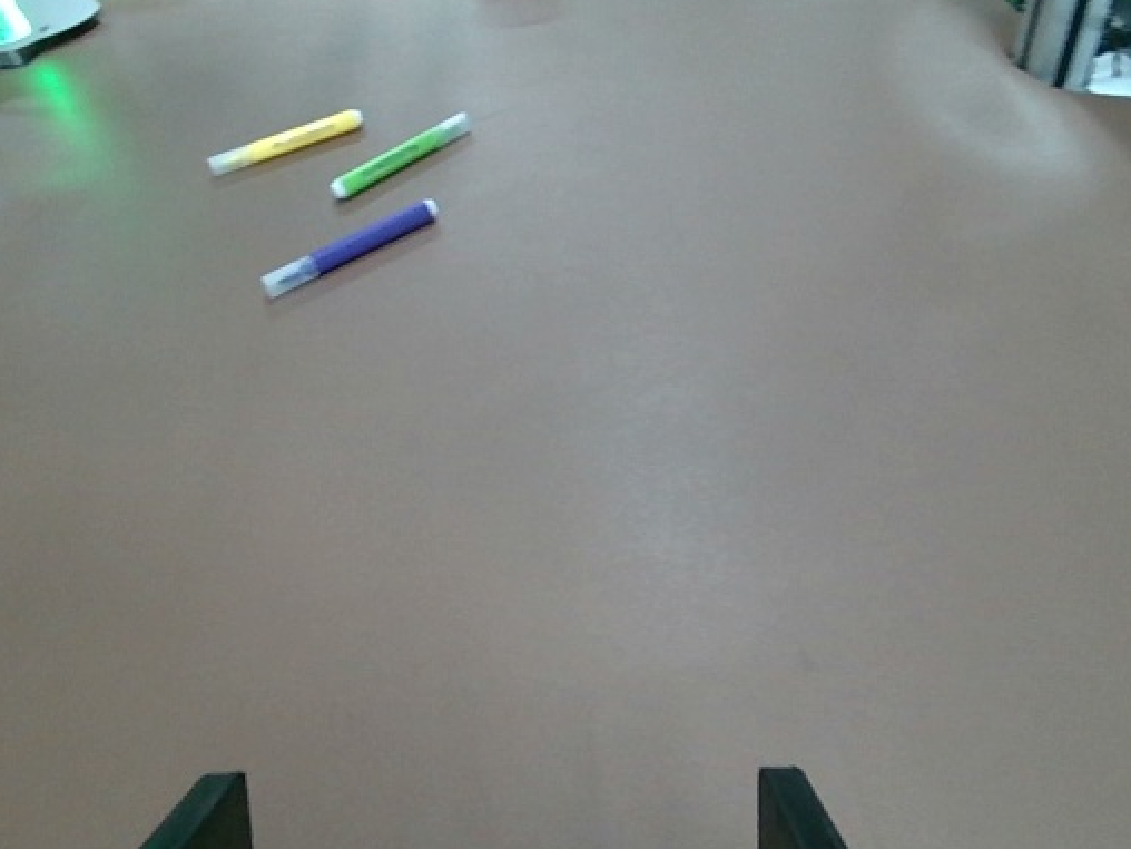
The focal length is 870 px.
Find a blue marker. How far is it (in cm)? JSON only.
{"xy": [419, 215], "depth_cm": 60.5}
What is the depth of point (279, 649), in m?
0.38
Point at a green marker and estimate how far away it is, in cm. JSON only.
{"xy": [430, 141], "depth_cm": 68.3}
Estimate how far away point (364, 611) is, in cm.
39.1
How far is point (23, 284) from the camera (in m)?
0.64
